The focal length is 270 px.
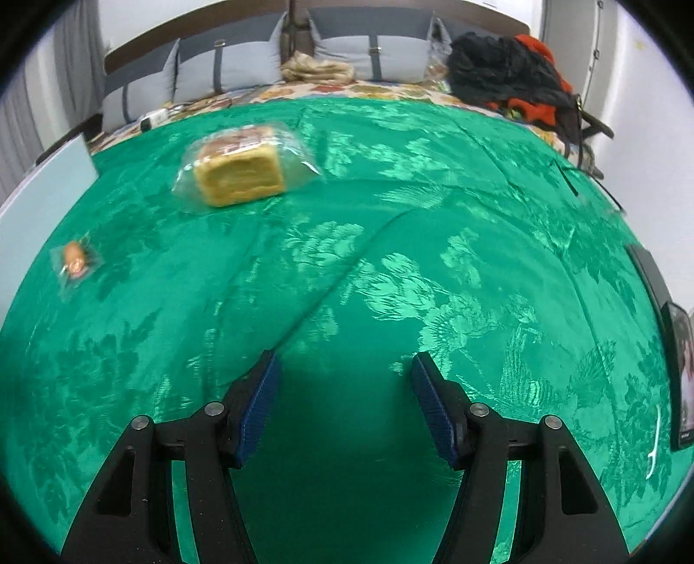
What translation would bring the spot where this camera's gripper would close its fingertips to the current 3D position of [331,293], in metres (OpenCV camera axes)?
(-0.008, -0.033, 0.021)

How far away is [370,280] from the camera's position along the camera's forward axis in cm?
15.6

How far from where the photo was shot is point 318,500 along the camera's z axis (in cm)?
8.7

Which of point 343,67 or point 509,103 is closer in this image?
point 509,103

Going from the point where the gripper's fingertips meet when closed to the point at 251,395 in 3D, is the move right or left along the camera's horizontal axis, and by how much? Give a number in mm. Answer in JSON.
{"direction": "left", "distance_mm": 32}

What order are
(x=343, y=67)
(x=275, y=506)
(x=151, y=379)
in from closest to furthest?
(x=275, y=506) → (x=151, y=379) → (x=343, y=67)

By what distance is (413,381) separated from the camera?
114 mm

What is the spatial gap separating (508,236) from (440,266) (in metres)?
0.08

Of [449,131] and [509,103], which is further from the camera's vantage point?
[509,103]

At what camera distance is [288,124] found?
0.32 meters

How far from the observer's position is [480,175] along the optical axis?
9.51 inches

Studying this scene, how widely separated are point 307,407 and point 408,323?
0.07 metres

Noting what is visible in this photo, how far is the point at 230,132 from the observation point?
0.664 feet

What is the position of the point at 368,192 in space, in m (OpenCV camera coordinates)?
(0.020, -0.078, 0.210)

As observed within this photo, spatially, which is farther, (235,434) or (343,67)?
(343,67)

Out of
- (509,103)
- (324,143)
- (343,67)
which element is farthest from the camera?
(343,67)

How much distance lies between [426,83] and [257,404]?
4.304ft

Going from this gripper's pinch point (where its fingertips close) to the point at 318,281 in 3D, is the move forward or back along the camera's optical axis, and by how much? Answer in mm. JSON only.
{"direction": "forward", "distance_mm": 26}

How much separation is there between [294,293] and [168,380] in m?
0.09

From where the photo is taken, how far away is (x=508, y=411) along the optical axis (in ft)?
0.35

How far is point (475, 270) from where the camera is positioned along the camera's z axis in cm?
16.2

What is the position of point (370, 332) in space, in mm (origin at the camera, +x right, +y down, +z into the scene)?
(13, 23, 136)

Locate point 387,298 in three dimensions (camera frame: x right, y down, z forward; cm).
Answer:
(2.5, 0.6, 14.9)

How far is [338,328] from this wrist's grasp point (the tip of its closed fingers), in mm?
18

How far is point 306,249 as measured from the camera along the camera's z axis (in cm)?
17.0

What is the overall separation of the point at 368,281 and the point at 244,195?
0.13 metres
